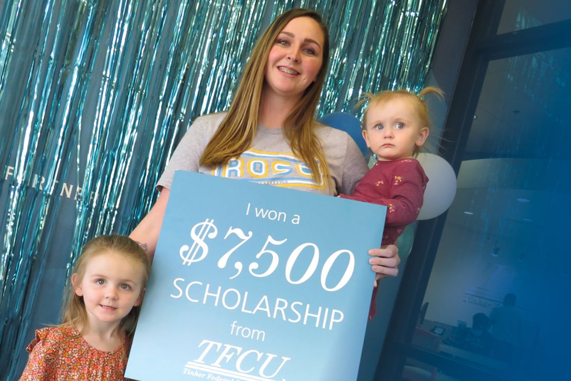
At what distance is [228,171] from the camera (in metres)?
1.57

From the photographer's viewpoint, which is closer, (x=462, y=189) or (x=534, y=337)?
(x=534, y=337)

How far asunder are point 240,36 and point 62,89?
0.83 m

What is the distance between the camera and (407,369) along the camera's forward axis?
3229 millimetres

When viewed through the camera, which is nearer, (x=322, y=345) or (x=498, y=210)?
(x=322, y=345)

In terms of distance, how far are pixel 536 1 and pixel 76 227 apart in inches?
105

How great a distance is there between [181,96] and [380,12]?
1341 millimetres

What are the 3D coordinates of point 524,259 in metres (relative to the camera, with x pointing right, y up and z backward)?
(1.11, -0.32, -2.68)

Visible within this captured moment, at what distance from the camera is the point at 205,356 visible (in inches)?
51.9

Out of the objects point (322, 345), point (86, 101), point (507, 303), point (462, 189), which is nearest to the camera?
point (322, 345)

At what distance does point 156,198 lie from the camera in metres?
2.42

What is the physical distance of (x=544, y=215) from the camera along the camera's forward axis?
2.63m

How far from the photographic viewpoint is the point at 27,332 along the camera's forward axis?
2.14 metres

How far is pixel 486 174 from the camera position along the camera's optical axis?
3111 millimetres

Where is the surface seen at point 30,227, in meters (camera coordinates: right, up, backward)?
(-0.93, -0.14, -2.12)

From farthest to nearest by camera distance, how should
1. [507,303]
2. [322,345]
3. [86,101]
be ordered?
[507,303], [86,101], [322,345]

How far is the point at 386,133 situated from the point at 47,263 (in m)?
1.39

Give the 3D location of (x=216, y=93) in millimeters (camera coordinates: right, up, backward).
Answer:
(-303, 426, -2541)

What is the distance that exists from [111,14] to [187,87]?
421 mm

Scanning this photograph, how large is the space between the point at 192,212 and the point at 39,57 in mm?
1108

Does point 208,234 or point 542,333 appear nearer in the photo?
point 208,234

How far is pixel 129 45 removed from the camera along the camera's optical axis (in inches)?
90.0

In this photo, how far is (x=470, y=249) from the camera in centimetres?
306
